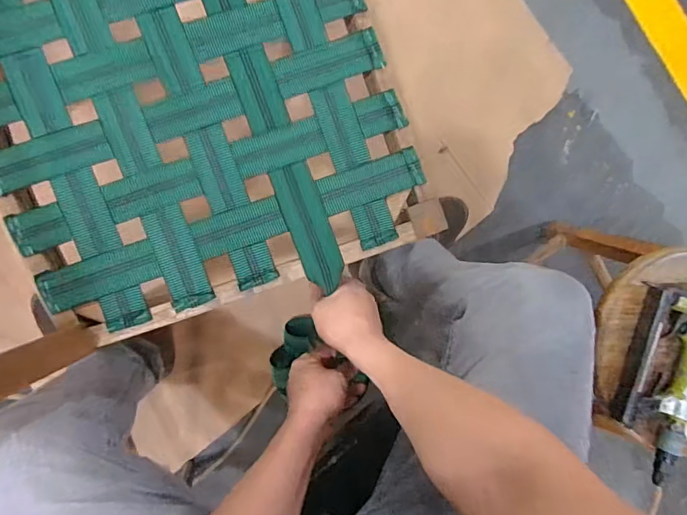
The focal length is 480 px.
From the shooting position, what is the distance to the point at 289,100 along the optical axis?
557 millimetres

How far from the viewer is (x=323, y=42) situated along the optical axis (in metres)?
0.556

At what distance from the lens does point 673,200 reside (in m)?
1.099

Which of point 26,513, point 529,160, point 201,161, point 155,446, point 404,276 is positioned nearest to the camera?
point 26,513

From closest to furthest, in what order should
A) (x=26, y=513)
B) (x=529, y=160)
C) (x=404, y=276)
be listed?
(x=26, y=513), (x=404, y=276), (x=529, y=160)

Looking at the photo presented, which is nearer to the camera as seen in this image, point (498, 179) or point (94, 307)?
point (94, 307)

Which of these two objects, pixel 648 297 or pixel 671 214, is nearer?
pixel 648 297

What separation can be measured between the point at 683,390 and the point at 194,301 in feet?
1.982

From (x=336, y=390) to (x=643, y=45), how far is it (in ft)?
3.432

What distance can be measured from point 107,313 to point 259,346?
18.24 inches

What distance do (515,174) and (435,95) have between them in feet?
0.849

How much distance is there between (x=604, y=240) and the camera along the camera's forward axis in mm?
797

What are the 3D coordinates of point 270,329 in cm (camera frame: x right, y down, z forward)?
(-14.7, 14.7, 97.9)

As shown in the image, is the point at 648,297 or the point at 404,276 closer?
the point at 648,297

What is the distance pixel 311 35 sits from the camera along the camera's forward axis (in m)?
0.554

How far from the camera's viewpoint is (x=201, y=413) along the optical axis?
0.983 meters

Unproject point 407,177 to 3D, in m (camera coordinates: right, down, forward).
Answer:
(0.077, -0.095, 0.570)

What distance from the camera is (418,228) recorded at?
1.896ft

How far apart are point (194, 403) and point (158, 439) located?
0.095 metres

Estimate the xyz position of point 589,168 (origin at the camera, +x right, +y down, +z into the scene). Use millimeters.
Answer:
(553, -201, 1067)

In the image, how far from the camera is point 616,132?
1.102m

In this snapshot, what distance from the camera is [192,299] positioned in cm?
54.9

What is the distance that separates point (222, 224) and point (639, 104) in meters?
1.019
